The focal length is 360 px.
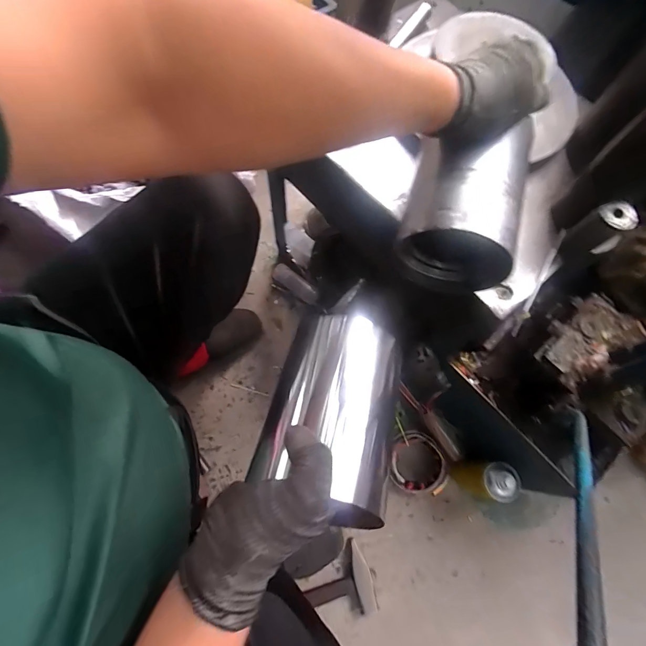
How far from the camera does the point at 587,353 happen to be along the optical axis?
49.3 centimetres

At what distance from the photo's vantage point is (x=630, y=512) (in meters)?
0.74

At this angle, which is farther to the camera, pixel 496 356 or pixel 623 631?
pixel 623 631

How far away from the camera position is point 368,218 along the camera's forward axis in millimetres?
760

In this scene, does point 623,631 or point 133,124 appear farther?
point 623,631

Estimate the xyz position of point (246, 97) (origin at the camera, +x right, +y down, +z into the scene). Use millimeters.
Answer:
(-43, -126, 201)

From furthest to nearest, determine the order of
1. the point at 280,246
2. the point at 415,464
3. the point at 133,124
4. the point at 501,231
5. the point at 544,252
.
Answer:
the point at 280,246
the point at 415,464
the point at 544,252
the point at 501,231
the point at 133,124

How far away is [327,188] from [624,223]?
0.49m

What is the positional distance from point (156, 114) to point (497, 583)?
0.90 meters

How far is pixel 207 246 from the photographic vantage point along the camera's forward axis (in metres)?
0.41

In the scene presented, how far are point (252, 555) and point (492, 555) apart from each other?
0.70 meters

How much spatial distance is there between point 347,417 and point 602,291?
0.50 metres

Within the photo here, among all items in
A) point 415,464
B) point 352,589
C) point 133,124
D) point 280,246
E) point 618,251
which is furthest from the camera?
point 280,246

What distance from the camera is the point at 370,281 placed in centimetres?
84.0

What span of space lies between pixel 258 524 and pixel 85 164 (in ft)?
0.76

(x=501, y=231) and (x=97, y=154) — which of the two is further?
(x=501, y=231)

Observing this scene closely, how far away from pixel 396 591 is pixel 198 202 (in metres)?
0.77

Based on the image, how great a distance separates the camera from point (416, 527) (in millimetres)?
740

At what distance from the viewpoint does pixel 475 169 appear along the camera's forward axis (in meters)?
0.34

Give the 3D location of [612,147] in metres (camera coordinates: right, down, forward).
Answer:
(0.312, -0.189, 0.386)

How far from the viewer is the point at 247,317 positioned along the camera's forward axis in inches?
32.15

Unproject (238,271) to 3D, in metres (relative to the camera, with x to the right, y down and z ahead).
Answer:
(-0.106, -0.064, 0.450)

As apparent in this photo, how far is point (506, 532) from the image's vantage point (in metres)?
0.74
